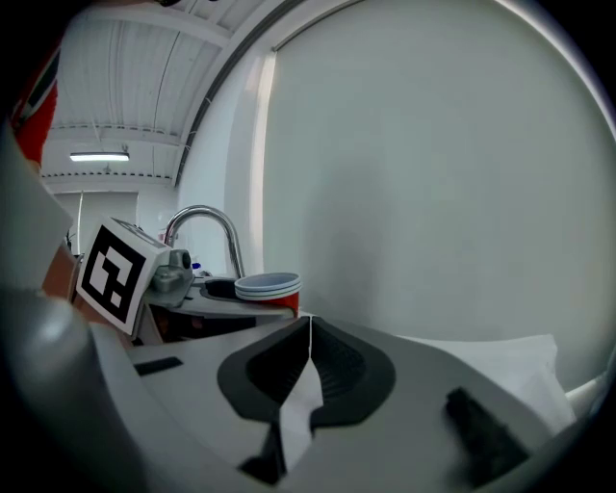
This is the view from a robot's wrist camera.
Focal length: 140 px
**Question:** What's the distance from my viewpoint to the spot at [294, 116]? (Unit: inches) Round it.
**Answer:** 18 inches.

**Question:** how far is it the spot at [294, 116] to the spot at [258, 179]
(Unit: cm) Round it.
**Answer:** 30 centimetres.

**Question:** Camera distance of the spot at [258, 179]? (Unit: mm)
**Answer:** 570 millimetres.

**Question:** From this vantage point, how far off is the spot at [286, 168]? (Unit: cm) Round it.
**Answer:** 49 centimetres.

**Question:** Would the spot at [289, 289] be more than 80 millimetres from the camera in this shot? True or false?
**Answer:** True.

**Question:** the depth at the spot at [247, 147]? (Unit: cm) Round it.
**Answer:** 53 centimetres.

